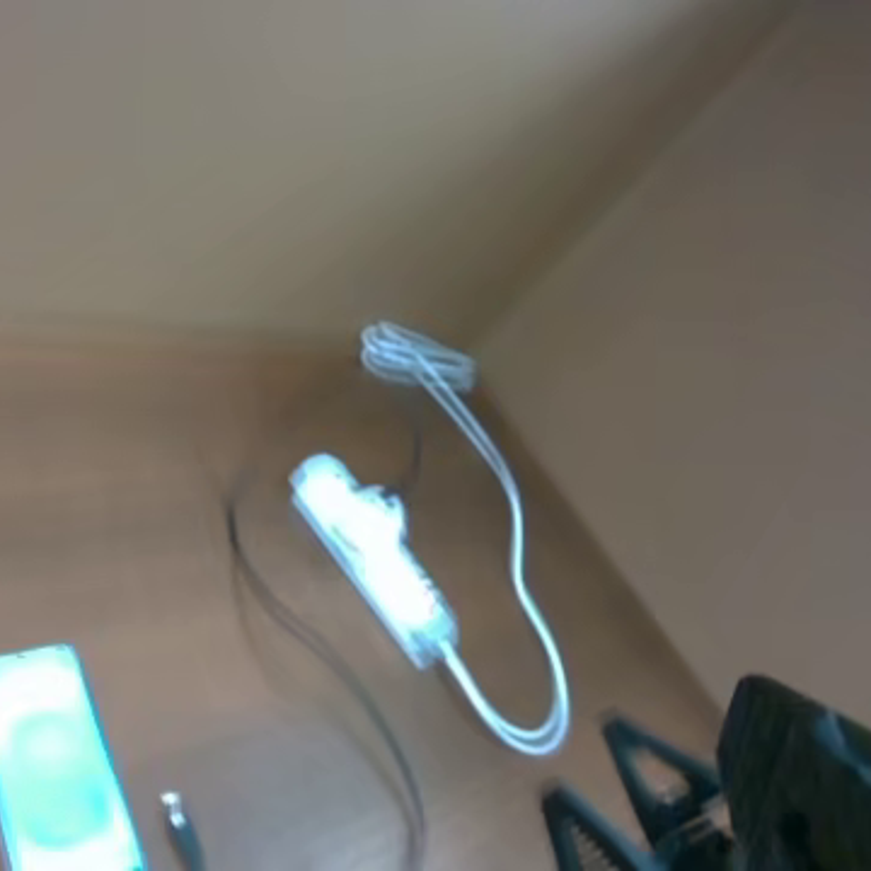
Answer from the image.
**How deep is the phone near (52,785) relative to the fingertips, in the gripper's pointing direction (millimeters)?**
246 mm

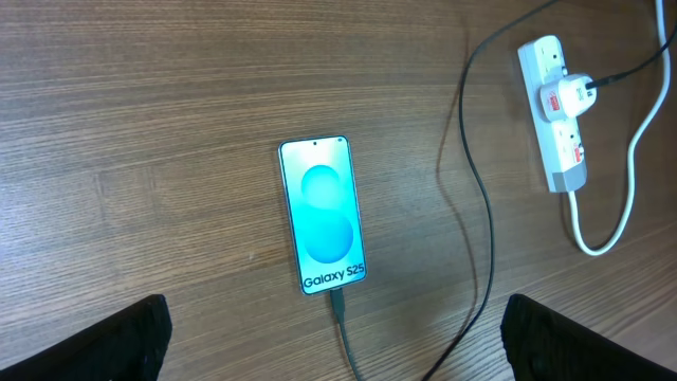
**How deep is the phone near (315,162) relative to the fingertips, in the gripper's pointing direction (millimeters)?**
233 mm

